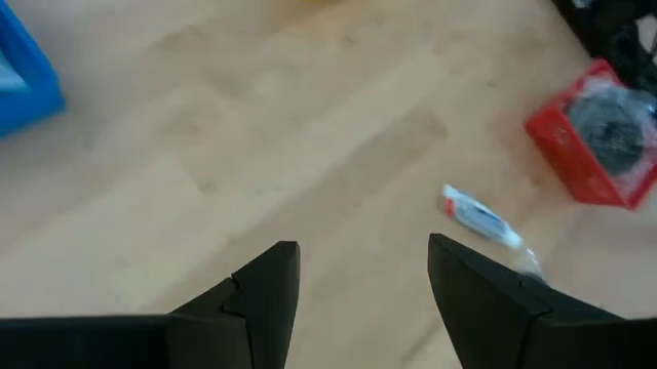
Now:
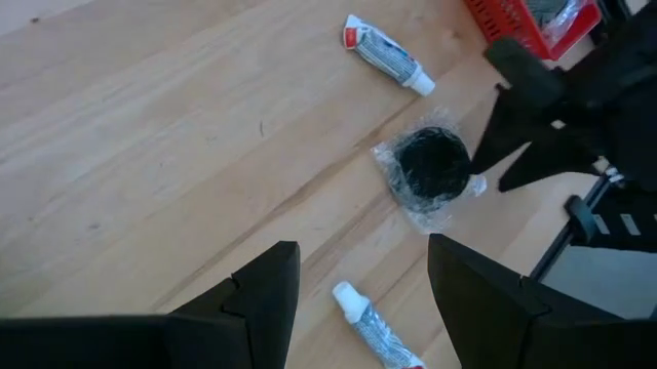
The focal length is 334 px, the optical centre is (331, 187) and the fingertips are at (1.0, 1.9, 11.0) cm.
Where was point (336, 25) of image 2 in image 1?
[434, 193]
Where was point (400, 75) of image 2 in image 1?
[493, 236]
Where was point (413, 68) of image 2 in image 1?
[502, 230]
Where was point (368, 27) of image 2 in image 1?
[462, 197]
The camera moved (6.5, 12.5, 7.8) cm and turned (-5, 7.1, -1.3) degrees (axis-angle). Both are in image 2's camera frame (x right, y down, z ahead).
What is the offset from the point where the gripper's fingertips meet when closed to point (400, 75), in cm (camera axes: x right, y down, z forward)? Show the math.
In image 1: (493, 236)
Lens distortion: small
With the camera's turn undone = (493, 236) rotated by (5, -7.1, 1.3) degrees = (443, 208)
Parallax in y = 208 − 75 = 133 px
Pixels from centre = 208 − 187 = 21 px
Depth = (focal length × move down − pixels from centre × move ahead) ÷ parallax = (334 × 12.5 − 21 × 7.8) ÷ 133 = (4175 − 163.8) ÷ 133 = 4011.2 ÷ 133 = 30.2 cm
Right of the camera ≈ 6.3 cm
Down from the camera ≈ -10.3 cm
Offset = (right, down, depth) − fingertips = (6.3, -10.3, 30.2) − (1.0, 1.9, 11.0) = (5.3, -12.2, 19.2) cm
If I closed now, would that point be between the fingertips? no
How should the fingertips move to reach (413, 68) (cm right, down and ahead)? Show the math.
In image 1: (502, 230)
Lens distortion: small
With the camera's turn undone = (502, 230) rotated by (5, -7.1, 1.3) degrees = (451, 202)
Parallax in y = 202 − 68 = 134 px
Pixels from centre = 202 − 187 = 15 px
Depth = (focal length × move down − pixels from centre × move ahead) ÷ parallax = (334 × 12.5 − 15 × 7.8) ÷ 134 = (4175 − 117) ÷ 134 = 4058 ÷ 134 = 30.3 cm
Right of the camera ≈ 7.5 cm
Down from the camera ≈ -11.0 cm
Offset = (right, down, depth) − fingertips = (7.5, -11.0, 30.3) − (1.0, 1.9, 11.0) = (6.5, -12.9, 19.3) cm
If I closed now, would that point be between the fingertips? no
